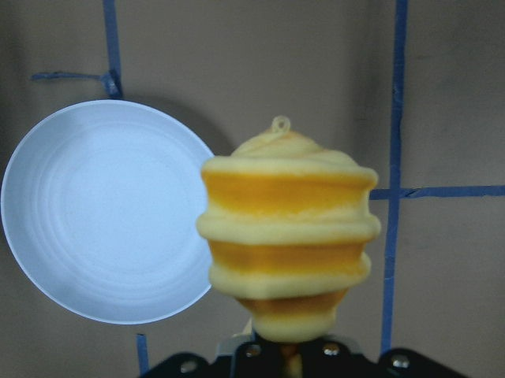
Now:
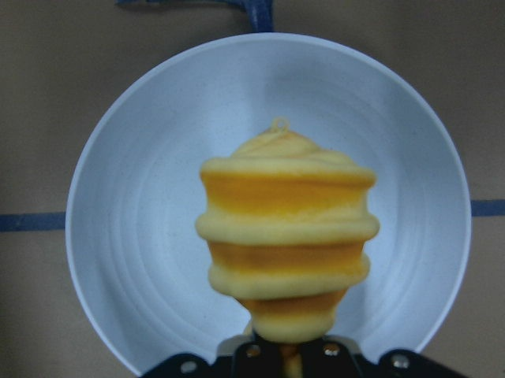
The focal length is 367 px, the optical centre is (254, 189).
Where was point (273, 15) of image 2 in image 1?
[122, 83]
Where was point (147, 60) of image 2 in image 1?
[50, 109]
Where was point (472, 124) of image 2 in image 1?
hidden
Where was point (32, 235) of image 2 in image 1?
out of view
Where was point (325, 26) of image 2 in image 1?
[153, 89]
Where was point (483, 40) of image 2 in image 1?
[249, 96]
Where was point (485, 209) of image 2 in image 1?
hidden
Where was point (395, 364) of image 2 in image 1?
on the gripper
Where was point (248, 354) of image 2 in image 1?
on the gripper
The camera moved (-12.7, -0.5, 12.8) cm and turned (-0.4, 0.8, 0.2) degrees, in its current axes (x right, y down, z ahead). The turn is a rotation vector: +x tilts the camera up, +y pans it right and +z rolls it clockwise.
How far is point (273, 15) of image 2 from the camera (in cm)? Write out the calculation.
In image 1: (122, 83)
Lens distortion: small
Without the rotation = (122, 83) rotated by (0.4, -0.8, -0.2) degrees = (116, 80)
Shift in x = 116 - 273 = -157 px
Pixels from centre = 116 - 254 = -138 px
Depth = (focal length * move right - pixels from centre * move ahead) / shift = (367 * (-12.7) - (-138) * 12.8) / (-157) = (-4660.9 - (-1766.4)) / (-157) = -2894.5 / (-157) = 18.4 cm
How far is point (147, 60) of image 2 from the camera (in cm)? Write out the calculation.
In image 1: (50, 109)
Lens distortion: small
Without the rotation = (50, 109) rotated by (0.4, -0.8, -0.2) degrees = (43, 106)
Shift in x = 43 - 147 = -104 px
Pixels from centre = 43 - 254 = -211 px
Depth = (focal length * move right - pixels from centre * move ahead) / shift = (367 * (-12.7) - (-211) * 12.8) / (-104) = (-4660.9 - (-2700.8)) / (-104) = -1960.1 / (-104) = 18.8 cm
